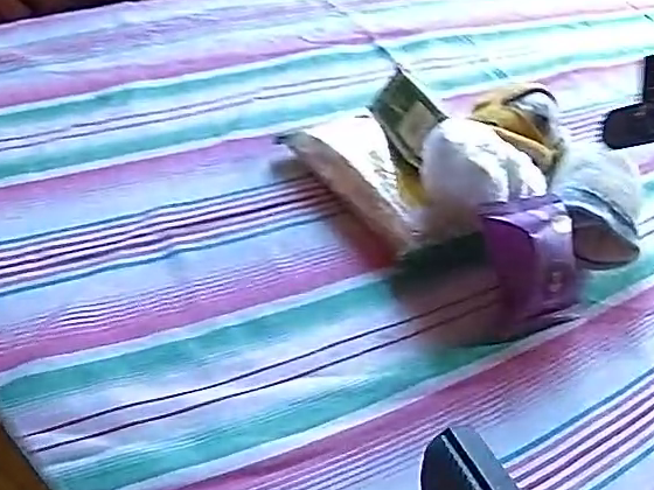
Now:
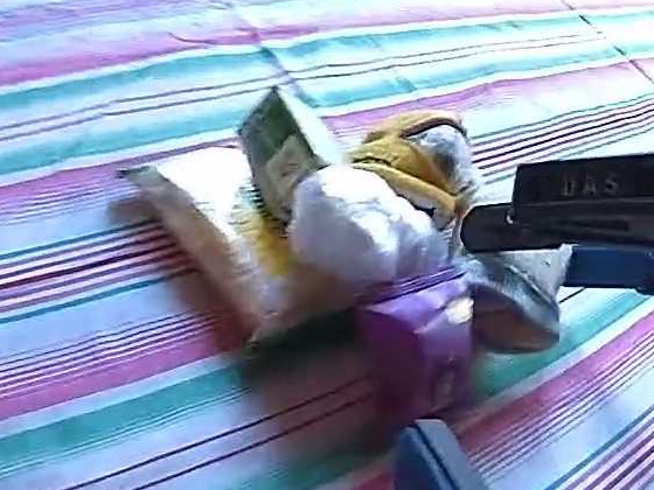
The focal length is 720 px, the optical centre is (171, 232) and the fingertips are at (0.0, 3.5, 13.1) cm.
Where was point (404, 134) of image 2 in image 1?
[506, 101]
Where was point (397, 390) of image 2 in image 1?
[517, 293]
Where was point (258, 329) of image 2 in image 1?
[404, 247]
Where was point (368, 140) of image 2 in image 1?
[476, 109]
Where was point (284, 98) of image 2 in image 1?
[407, 76]
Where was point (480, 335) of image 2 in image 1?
[578, 252]
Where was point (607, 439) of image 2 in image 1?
out of view
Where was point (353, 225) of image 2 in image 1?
[473, 163]
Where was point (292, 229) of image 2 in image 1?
[423, 171]
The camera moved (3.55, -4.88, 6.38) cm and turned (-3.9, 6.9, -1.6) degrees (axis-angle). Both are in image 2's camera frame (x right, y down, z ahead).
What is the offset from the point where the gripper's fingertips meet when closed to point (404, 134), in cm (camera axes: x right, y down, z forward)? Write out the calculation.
Same point in image 1: (506, 101)
Lens distortion: too large to triangulate
Depth ≈ 31.7 cm
Right of the camera ≈ 10.7 cm
Down from the camera ≈ -4.5 cm
Offset = (right, down, depth) - fingertips = (10.7, -4.5, 31.7) - (0.0, 3.5, 13.1) = (10.7, -8.0, 18.6) cm
Would the fingertips close on that exact spot? no
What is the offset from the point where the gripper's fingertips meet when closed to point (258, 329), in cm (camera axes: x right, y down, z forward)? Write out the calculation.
Same point in image 1: (404, 247)
Lens distortion: small
Corrected for the turn = (404, 247) rotated by (3.9, -6.9, 1.6) degrees = (312, 203)
Shift in y = 203 - 329 = -126 px
Pixels from centre = 203 - 232 = -29 px
Depth = (focal length · move down - pixels from centre · move ahead) / shift = (720 · (-4.88) - (-29) · 6.38) / (-126) = (-3513.6 - (-185.02)) / (-126) = -3328.58 / (-126) = 26.4 cm
Right of the camera = (x - centre x) · depth / focal length = (258 - 171) · 26.4 / 720 = 3.2 cm
Down from the camera = (y - centre y) · depth / focal length = (329 - 232) · 26.4 / 720 = 3.6 cm
Offset = (right, down, depth) - fingertips = (3.2, 3.6, 26.4) - (0.0, 3.5, 13.1) = (3.2, 0.1, 13.3) cm
Would the fingertips close on that exact spot? no
